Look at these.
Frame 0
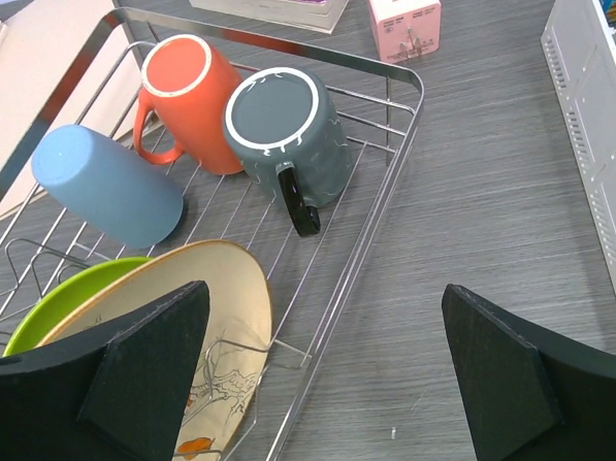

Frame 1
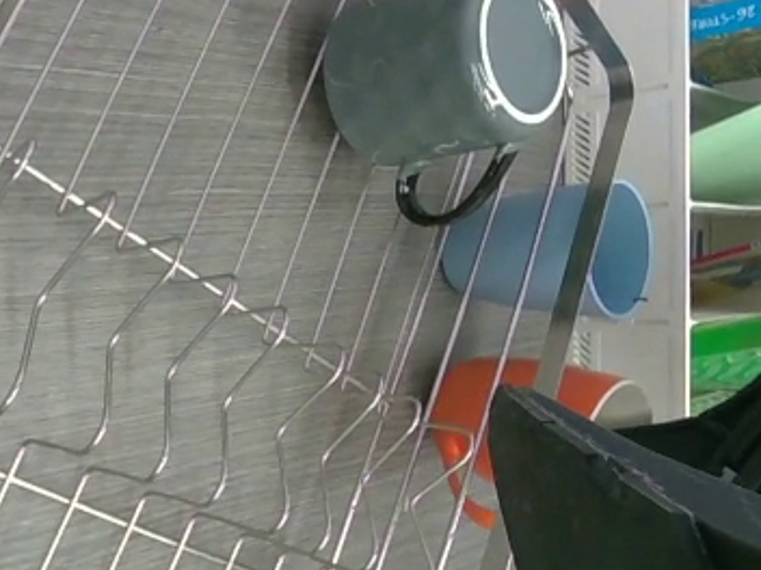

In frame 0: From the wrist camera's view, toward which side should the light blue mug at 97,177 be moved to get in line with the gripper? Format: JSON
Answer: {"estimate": "right"}
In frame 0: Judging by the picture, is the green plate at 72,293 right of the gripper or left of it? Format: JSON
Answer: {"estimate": "left"}
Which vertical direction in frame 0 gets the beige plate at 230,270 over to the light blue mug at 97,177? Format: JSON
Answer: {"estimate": "up"}
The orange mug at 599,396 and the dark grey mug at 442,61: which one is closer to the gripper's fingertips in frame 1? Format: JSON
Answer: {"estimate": "dark grey mug"}
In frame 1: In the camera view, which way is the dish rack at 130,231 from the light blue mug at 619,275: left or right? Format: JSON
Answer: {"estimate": "left"}
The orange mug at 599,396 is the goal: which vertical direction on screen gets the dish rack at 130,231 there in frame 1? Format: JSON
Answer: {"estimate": "down"}
